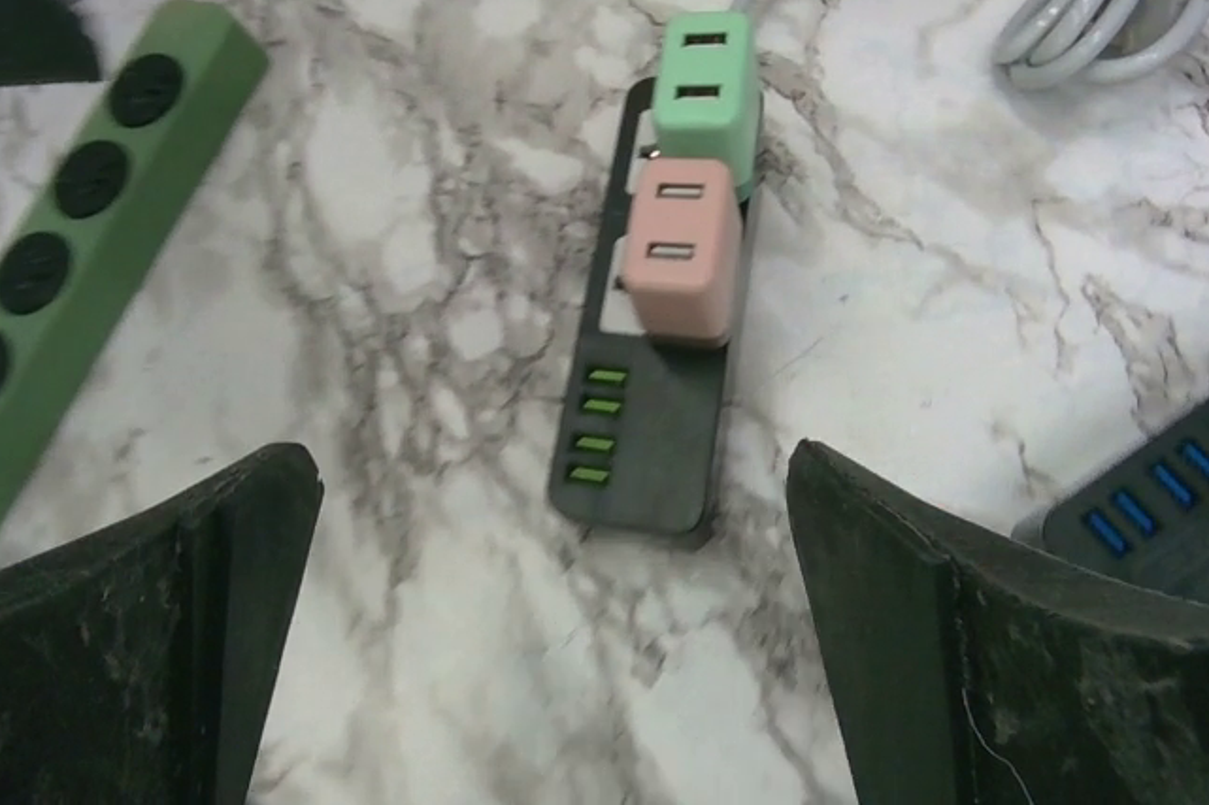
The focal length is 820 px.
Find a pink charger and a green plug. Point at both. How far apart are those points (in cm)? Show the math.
Pink charger: pixel (685, 221), depth: about 21.7 cm
Green plug: pixel (708, 83), depth: about 22.9 cm
Gap across the image: about 4.1 cm
Depth gap = 22.9 - 21.7 = 1.2 cm
Distance = sqrt(gap across the image^2 + depth gap^2) = sqrt(4.1^2 + 1.2^2) = 4.3 cm
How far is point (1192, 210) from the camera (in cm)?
26.3
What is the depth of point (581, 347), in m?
0.262
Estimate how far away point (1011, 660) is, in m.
0.072
